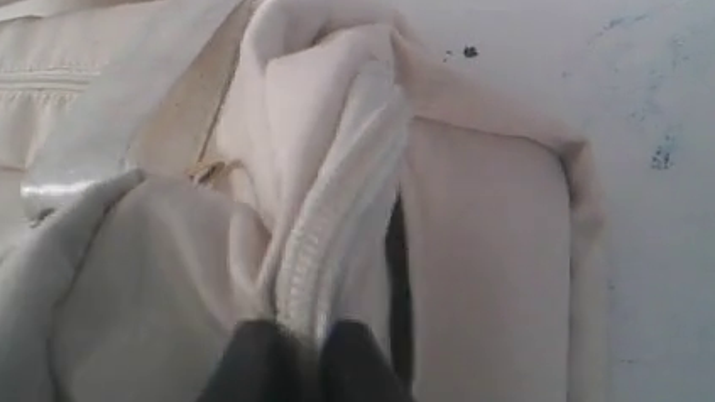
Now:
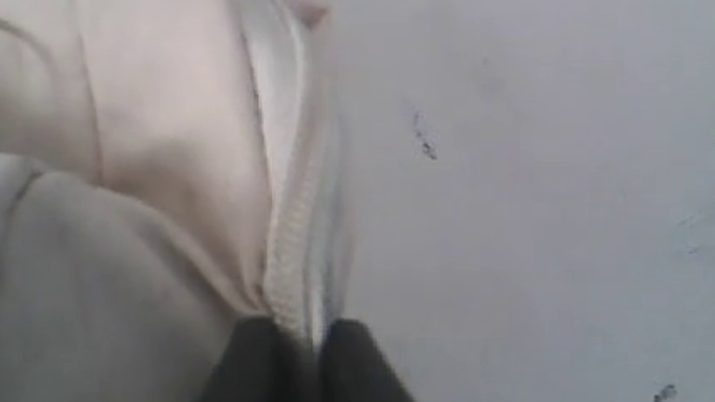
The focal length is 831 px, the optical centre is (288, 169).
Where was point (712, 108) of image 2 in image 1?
out of view
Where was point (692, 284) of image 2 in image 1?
out of view
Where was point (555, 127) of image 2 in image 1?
out of view
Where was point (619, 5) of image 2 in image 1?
out of view
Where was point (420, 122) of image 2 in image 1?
out of view
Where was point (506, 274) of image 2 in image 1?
out of view
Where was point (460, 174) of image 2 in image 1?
out of view
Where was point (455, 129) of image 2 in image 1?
out of view
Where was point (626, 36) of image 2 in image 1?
out of view
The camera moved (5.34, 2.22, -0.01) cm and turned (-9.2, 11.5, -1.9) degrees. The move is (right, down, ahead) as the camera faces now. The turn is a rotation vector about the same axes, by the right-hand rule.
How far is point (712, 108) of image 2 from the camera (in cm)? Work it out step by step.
Match in image 1: out of view, so can't triangulate
Depth ≈ 26.2 cm
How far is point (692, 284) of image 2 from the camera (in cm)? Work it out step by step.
Match in image 1: out of view, so can't triangulate
Depth ≈ 25.6 cm
